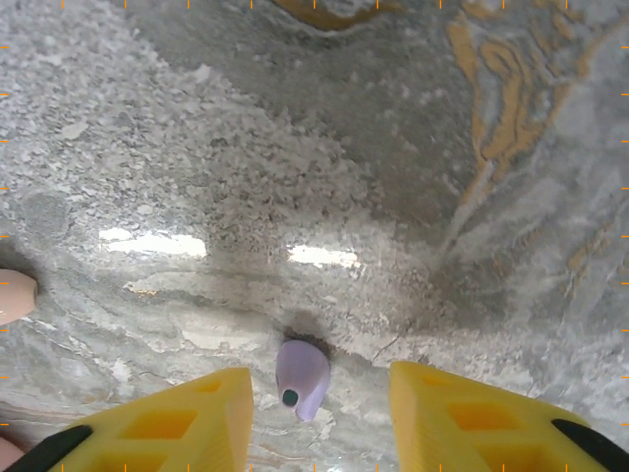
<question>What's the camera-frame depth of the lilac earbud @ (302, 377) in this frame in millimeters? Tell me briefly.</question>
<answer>98 millimeters.</answer>
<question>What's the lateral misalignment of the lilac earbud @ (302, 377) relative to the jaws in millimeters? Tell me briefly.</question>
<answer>Something like 5 millimeters left.</answer>
